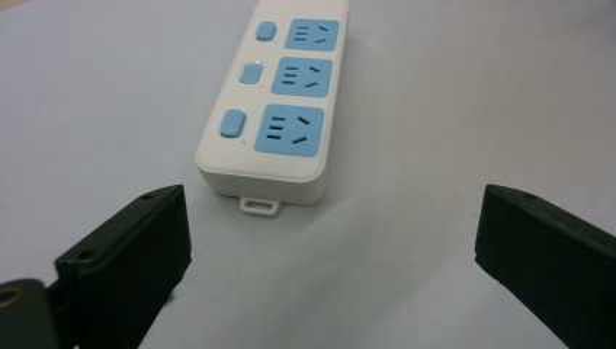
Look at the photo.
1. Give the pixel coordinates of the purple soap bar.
Purple soap bar not found.
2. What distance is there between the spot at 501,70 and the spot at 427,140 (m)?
0.094
